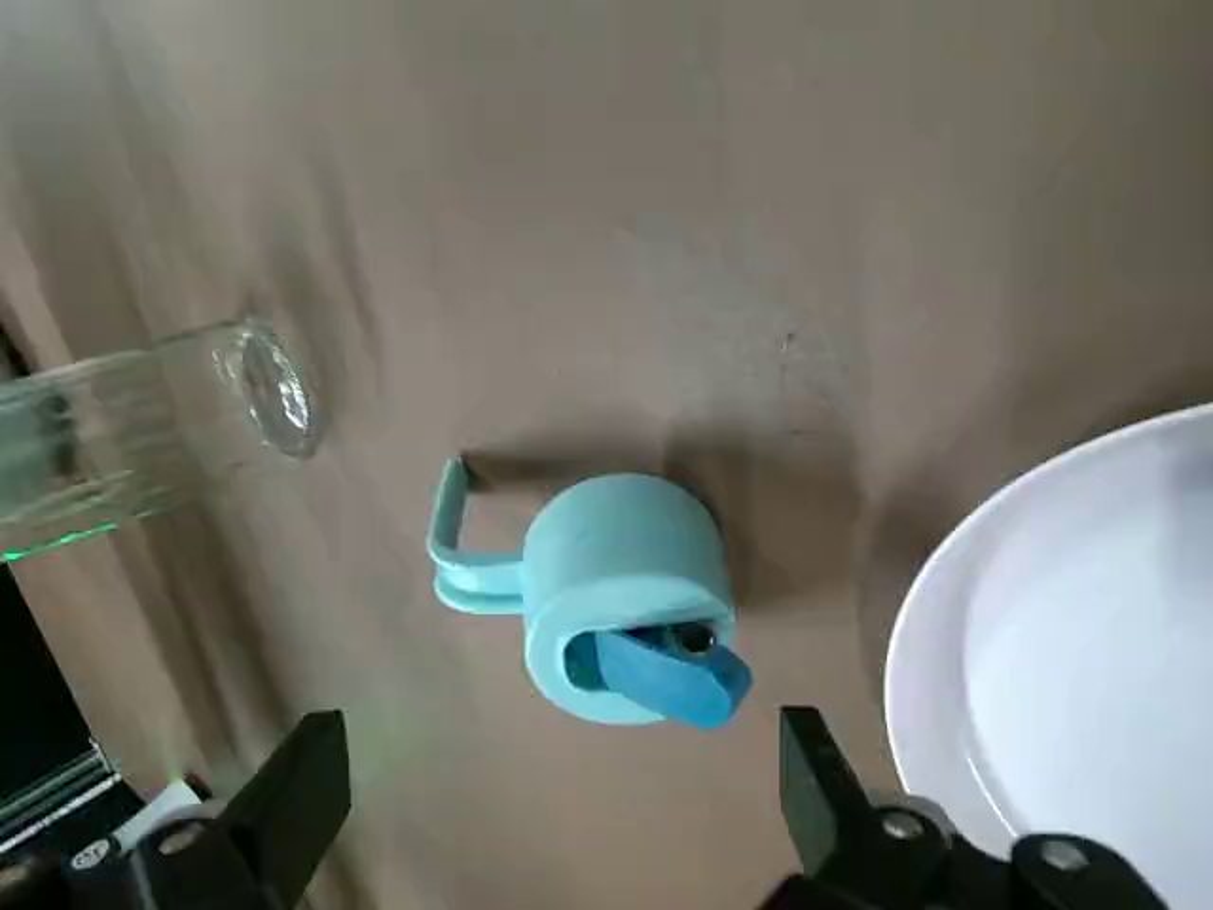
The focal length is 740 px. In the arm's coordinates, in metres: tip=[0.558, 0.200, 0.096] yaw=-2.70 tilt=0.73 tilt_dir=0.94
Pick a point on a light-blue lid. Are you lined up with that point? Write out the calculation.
Light-blue lid: at (618, 600)
Going straight down, the gripper lands at: (701, 595)
Gap right in the picture: about -0.017 m
Gap up in the picture: about -0.001 m
Picture right, in the arm's axes = (cos(yaw), sin(yaw)) = (cos(-2.70), sin(-2.70)) = (-0.904, -0.427)
Picture up, in the arm's axes = (-sin(yaw), cos(yaw)) = (0.427, -0.904)
Move = gap right * picture right + gap up * picture up = -0.017 * (-0.904, -0.427) + (-0.001) * (0.427, -0.904) = (0.015, 0.008) m
Target = tip + move = (0.558, 0.200) + (0.015, 0.008) = (0.573, 0.208) m
Length of the move = sqrt(0.015^2 + 0.008^2) = 0.017 m
Lined up (within 0.02 m)? 0.017 < 0.02, so yes
